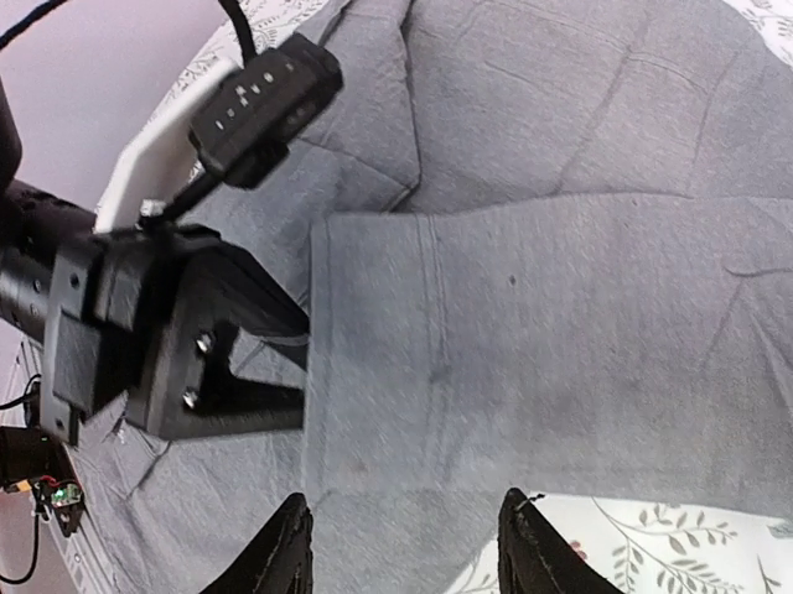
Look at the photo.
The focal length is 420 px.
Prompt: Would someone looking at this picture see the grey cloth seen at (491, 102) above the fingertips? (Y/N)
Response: Y.

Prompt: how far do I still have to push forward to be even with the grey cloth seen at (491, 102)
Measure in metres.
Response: That'd be 0.197m.

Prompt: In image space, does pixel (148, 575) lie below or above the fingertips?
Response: Pixel (148, 575) appears below the fingertips in the picture.

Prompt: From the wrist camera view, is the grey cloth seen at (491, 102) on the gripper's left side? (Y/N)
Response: N.

